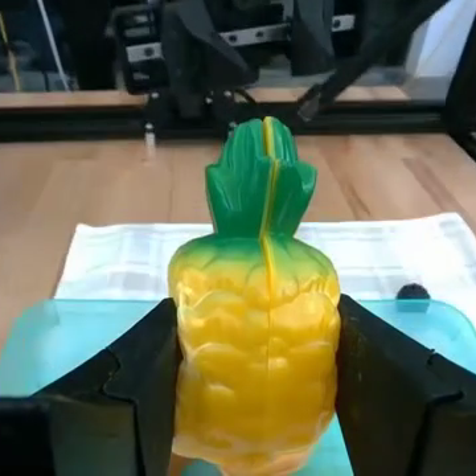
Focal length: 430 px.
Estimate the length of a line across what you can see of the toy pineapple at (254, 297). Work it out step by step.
Physical size ≈ 3.6 cm
Endpoints: (173, 300), (339, 294)
Size in pixels = √((339 − 173)² + (300 − 294)²) = 166 px
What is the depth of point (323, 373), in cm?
8.7
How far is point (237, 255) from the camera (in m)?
0.092
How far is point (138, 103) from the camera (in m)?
0.628
